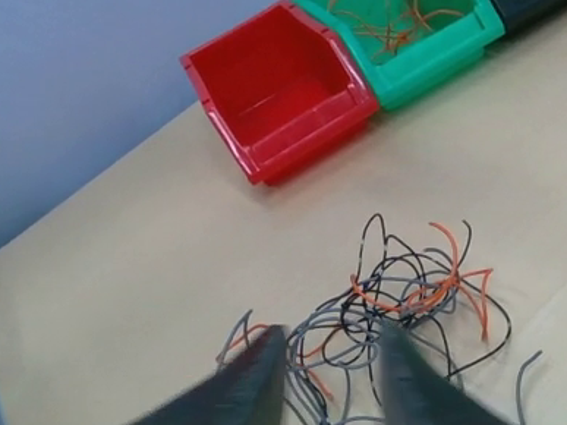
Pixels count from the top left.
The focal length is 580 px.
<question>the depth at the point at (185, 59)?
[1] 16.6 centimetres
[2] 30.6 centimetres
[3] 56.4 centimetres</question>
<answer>3</answer>
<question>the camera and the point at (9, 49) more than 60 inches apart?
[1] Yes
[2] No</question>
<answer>2</answer>
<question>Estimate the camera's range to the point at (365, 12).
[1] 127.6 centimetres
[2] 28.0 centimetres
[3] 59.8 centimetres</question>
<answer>3</answer>
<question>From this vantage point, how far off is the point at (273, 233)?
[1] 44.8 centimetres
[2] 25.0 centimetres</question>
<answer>1</answer>
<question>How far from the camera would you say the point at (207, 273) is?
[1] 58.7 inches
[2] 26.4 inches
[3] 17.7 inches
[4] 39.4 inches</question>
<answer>3</answer>
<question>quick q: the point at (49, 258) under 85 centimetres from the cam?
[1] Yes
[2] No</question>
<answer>1</answer>
